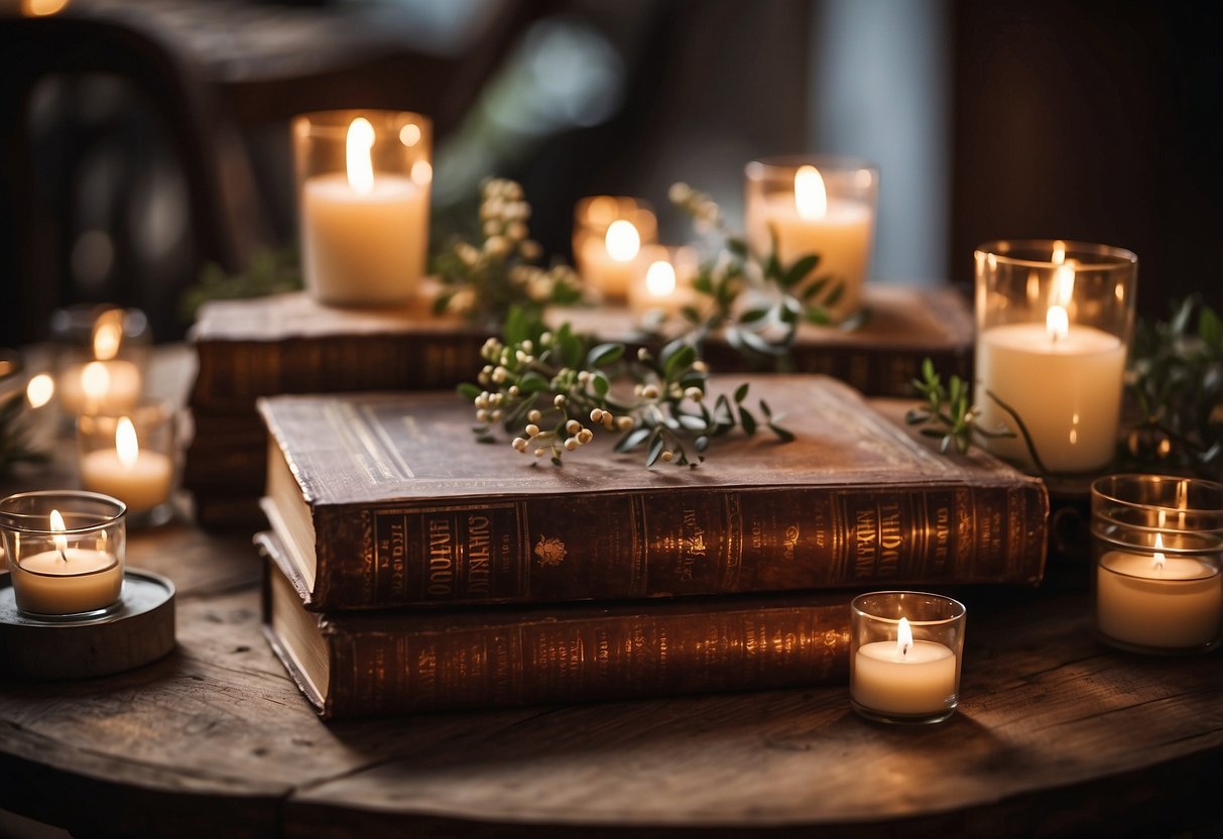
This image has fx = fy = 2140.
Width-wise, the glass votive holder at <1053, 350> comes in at 6.2 centimetres.
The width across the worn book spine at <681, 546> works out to 3.9 centimetres.
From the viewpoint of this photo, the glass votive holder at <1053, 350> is 88.9 centimetres away.
